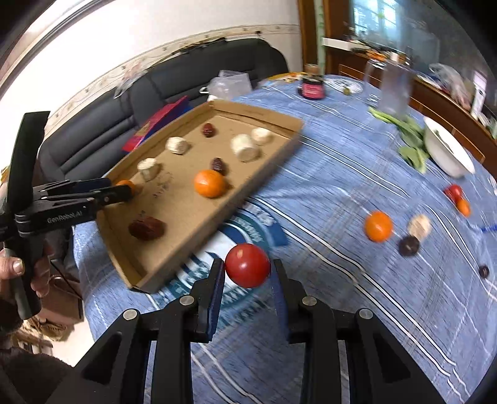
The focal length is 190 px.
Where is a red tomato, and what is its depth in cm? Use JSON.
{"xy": [247, 264], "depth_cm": 10.6}
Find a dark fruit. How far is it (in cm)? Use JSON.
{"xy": [408, 245], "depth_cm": 14.6}
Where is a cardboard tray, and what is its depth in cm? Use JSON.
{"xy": [264, 116], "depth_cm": 28.7}
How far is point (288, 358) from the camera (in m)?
0.13
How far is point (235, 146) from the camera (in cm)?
24.6
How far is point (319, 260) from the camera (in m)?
0.17
